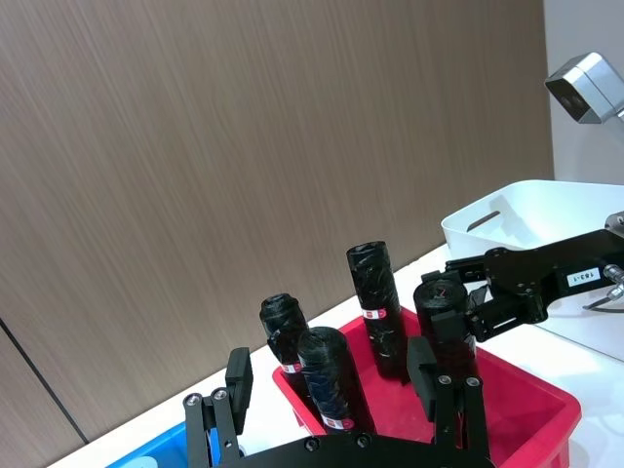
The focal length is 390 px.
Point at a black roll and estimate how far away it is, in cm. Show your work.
Pixel: (369, 258)
Edges: (364, 243), (398, 378)
Size in the image = √((398 − 364)² + (378 − 243)²) = 139 px
True size ≈ 16.3 cm
Distance = focal length × true size ÷ size in the image = 390 × 16.3 ÷ 139 = 45.7 cm
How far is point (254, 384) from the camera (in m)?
0.533
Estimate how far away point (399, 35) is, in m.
0.612
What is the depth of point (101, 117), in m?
0.457
